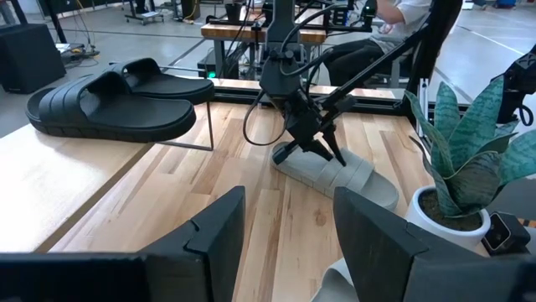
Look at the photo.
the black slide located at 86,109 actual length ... 23.9 centimetres
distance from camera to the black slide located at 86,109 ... 37.0 centimetres
